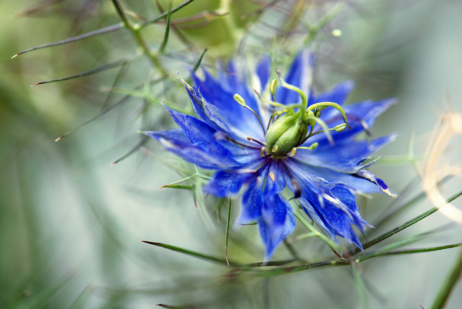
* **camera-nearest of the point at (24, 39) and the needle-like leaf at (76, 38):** the needle-like leaf at (76, 38)
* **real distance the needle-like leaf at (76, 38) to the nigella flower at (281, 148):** 4 cm
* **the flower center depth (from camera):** 7 cm
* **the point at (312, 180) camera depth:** 7 cm
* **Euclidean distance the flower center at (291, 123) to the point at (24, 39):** 7 cm
